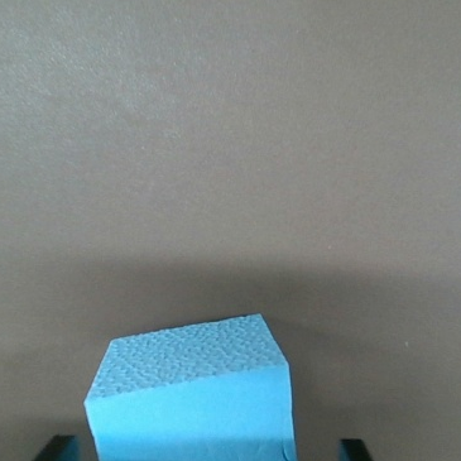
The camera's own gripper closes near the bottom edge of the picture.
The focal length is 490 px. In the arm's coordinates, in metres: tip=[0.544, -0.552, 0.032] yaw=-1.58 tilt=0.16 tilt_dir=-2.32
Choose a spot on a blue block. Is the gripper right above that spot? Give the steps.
Blue block: pixel (197, 451)
Going straight down, the gripper lands at: (209, 451)
Gap right in the image ≈ -0.004 m
Gap up in the image ≈ 0.014 m
Image right, in the arm's axes = (cos(yaw), sin(yaw)) = (cos(-1.58), sin(-1.58)) = (-0.009, -1.000)
Image up, in the arm's axes = (-sin(yaw), cos(yaw)) = (1.000, -0.009)
Move = gap right * image right + gap up * image up = -0.004 * (-0.009, -1.000) + 0.014 * (1.000, -0.009) = (0.014, 0.004) m
Target = tip + move = (0.544, -0.552) + (0.014, 0.004) = (0.558, -0.548) m
Distance to move = sqrt(0.014^2 + 0.004^2) = 0.015 m
Lined up (within 0.02 m)? 0.015 < 0.02, so yes
